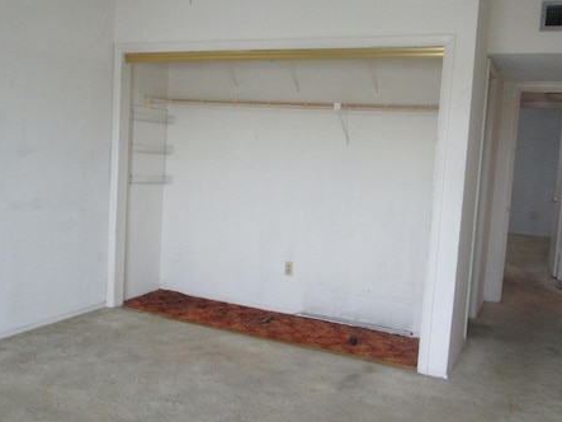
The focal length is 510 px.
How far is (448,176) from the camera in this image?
311cm

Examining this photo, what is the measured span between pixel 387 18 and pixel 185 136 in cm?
222

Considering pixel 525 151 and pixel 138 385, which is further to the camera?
pixel 525 151

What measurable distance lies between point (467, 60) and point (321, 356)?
6.92ft

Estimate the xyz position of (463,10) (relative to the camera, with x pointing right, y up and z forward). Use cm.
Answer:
(109, 119, 303)

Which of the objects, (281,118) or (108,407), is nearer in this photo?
(108,407)

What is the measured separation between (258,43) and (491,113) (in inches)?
85.4

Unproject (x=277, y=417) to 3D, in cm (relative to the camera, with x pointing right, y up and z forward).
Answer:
(-2, -106, 266)

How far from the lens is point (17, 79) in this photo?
3327mm

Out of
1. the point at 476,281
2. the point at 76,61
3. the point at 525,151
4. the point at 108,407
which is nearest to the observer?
the point at 108,407

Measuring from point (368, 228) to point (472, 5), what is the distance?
1.82 m

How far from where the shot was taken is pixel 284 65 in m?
4.32

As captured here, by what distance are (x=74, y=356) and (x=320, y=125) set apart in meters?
2.50

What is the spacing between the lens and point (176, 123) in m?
4.74

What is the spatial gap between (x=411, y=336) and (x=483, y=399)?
1.04 metres

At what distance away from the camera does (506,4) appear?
11.3ft

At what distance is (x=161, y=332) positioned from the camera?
12.4ft

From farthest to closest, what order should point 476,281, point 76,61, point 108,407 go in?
point 476,281, point 76,61, point 108,407

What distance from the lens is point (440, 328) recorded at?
10.6 ft

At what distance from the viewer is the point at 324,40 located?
3383 millimetres

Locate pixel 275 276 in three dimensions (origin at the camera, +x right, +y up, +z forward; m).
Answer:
(-0.04, -0.57, 4.50)

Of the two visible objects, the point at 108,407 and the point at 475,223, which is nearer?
the point at 108,407

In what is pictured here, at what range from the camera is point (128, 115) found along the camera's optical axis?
165 inches
